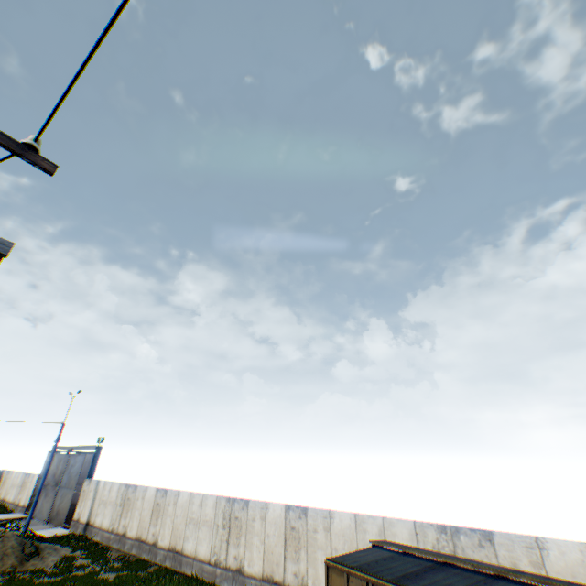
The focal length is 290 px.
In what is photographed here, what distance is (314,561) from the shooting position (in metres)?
12.5

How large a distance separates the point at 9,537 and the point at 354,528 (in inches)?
815

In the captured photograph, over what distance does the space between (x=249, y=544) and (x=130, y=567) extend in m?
8.21

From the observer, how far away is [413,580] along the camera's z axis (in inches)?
223

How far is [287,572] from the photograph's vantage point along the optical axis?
12.9m

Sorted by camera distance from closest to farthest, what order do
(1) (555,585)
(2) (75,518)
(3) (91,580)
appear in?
(1) (555,585)
(3) (91,580)
(2) (75,518)

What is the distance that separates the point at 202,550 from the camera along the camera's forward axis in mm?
15875

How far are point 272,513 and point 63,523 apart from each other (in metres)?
23.5

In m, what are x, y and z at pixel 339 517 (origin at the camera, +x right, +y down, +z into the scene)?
(1.98, 9.65, 12.58)

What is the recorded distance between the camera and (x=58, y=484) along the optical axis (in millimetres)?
28531

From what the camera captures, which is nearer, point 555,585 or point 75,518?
point 555,585

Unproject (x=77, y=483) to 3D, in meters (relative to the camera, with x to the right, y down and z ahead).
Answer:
(-19.34, 17.12, 26.28)

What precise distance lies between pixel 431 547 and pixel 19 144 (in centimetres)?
1498

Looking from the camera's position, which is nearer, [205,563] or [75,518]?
[205,563]

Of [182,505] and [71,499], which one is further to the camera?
[71,499]

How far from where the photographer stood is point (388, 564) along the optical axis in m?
6.61

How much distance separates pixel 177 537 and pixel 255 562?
619cm

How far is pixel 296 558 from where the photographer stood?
509 inches

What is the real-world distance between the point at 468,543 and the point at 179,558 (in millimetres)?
15373

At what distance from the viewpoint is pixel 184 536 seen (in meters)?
17.0

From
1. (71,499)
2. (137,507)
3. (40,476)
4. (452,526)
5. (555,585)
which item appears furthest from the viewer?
(40,476)

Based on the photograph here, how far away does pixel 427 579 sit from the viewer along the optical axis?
224 inches

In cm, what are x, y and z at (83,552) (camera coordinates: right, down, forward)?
(-1368, 1697, 1916)
